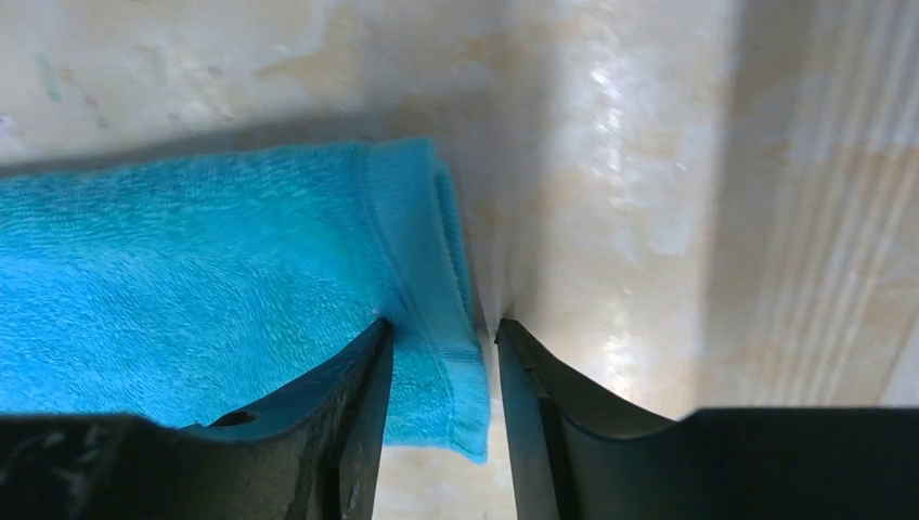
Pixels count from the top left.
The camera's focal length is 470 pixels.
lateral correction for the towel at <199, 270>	7 cm left
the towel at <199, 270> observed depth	14 cm
